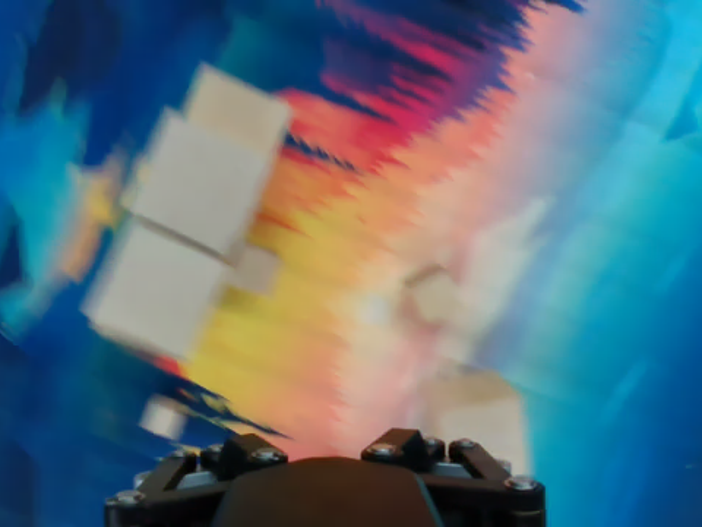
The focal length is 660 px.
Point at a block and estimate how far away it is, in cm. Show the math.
Pixel: (158, 283)
Endpoints: (102, 268), (203, 318)
Apparent span = √((203 - 102)² + (318 - 268)²) = 113 px
Real span ≈ 6.0 cm
Depth = focal length · real span / apparent span = 660 · 6.0 / 113 = 35.0 cm
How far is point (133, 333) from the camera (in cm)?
36.1
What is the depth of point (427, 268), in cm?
49.4
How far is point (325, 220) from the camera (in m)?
0.481
